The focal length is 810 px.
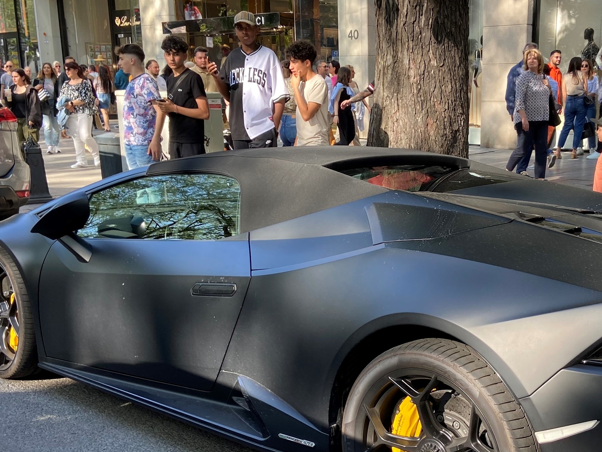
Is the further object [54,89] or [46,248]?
[54,89]

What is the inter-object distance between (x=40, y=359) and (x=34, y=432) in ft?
1.59

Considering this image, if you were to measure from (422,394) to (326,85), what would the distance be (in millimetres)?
5716

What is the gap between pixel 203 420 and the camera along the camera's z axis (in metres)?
3.23

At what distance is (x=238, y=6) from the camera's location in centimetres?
2087

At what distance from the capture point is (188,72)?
7.63m

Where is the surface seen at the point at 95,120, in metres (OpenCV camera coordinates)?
(-5.27, -2.70, 21.90)

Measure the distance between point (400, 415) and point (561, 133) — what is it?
11.9m

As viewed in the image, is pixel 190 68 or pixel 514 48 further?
pixel 514 48

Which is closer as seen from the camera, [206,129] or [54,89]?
[206,129]

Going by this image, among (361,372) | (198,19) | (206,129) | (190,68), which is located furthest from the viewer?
(198,19)

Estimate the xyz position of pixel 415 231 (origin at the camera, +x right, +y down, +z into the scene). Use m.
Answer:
(0.39, 0.02, 2.73)

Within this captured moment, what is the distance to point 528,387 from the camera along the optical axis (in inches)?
87.6

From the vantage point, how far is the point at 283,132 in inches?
489

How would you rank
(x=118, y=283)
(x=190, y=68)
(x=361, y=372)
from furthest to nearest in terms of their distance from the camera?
1. (x=190, y=68)
2. (x=118, y=283)
3. (x=361, y=372)

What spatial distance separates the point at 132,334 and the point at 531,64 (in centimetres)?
759

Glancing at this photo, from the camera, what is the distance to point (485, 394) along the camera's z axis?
7.51 ft

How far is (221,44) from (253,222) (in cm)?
1874

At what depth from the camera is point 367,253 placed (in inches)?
108

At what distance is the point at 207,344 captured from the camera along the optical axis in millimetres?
3224

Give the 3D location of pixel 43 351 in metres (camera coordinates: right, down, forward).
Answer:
(-1.29, 0.64, 4.23)

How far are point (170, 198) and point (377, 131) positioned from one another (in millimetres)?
3219

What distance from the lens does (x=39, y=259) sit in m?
4.18
